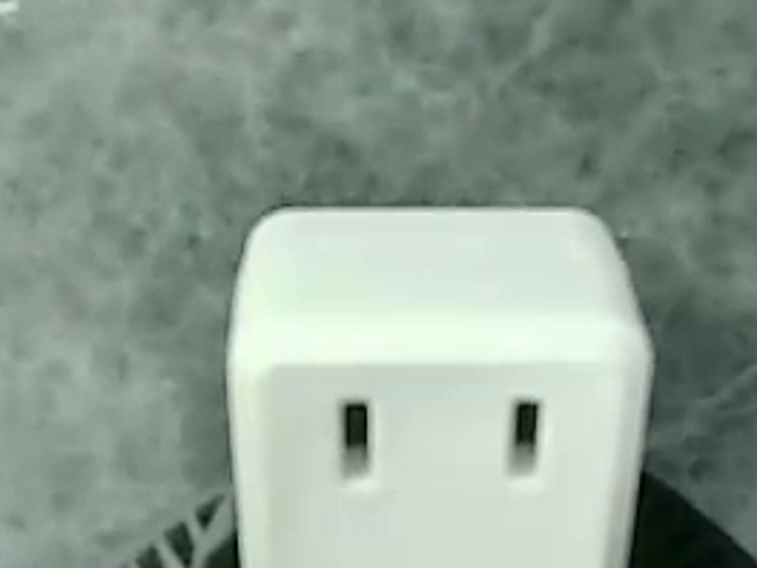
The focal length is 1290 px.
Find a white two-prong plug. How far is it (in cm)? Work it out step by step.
Position in the image: (440, 371)
Edges: (239, 507), (632, 507)
Span in the image = 632 - 239 = 393 px
True span ≈ 2.9 cm
Depth = focal length · true span / span in the image = 1290 · 2.9 / 393 = 9.5 cm
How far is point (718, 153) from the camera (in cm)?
11.1
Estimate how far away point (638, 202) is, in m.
0.112
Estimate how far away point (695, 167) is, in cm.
11.1
